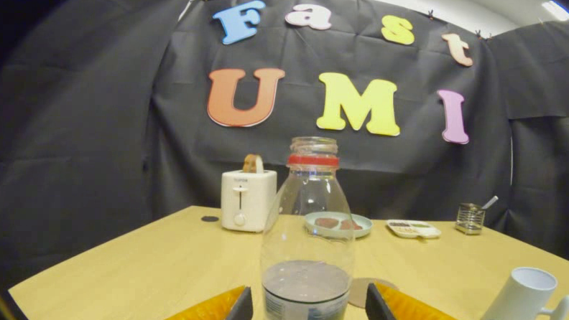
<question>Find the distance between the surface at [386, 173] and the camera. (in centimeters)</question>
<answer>The camera is 87.4 cm from the surface at [386, 173].</answer>
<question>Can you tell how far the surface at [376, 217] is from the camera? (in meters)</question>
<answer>Looks like 0.864 m.</answer>
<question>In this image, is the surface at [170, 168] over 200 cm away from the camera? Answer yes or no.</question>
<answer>no</answer>
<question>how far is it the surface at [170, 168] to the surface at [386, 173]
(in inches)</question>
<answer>35.1 in or so.</answer>
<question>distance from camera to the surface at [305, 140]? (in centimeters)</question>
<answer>Around 15.2 cm.</answer>
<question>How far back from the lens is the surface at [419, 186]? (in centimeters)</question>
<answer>The camera is 87.3 cm from the surface at [419, 186].</answer>
